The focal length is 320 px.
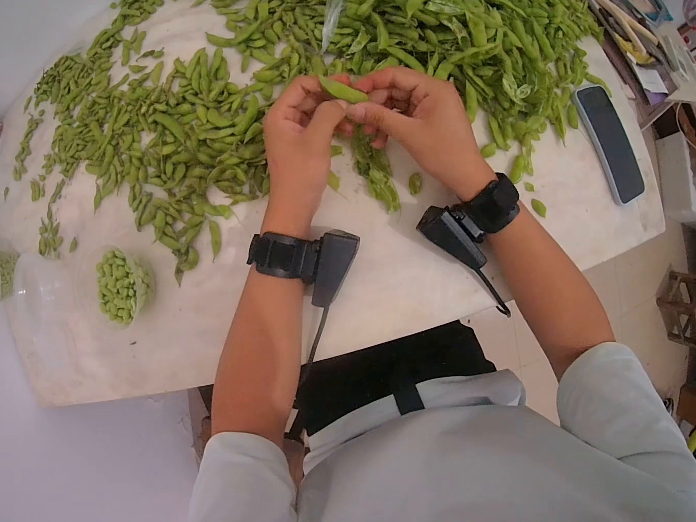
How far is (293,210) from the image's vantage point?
255 millimetres

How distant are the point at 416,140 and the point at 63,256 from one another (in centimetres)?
50.8

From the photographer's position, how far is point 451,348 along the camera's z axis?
0.434m

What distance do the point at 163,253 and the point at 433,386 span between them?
1.236 ft

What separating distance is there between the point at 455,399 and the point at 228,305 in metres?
0.299

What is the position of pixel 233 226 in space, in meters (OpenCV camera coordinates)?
(-0.122, -0.039, 0.323)

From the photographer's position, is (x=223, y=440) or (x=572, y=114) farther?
(x=572, y=114)

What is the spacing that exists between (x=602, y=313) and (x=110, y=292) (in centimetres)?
55.7

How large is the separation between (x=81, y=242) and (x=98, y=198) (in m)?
0.076

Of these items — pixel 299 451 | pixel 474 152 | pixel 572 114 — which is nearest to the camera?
pixel 474 152

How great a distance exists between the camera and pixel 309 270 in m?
0.283

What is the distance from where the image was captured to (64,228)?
338 mm

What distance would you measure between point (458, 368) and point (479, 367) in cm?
5.4

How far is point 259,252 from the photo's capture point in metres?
0.258

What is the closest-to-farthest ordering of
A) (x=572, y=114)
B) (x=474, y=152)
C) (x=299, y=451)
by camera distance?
1. (x=474, y=152)
2. (x=572, y=114)
3. (x=299, y=451)

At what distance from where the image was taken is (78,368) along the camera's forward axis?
348 mm

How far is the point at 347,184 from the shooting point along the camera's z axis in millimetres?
312

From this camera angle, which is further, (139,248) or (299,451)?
(299,451)

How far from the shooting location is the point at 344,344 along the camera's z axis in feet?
1.041

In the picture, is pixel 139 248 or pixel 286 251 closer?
pixel 286 251

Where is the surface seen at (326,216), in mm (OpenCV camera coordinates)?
(-21, -45, 315)

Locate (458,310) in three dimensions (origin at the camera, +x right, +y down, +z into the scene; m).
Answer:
(0.117, 0.051, 0.316)

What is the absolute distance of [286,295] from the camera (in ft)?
0.905
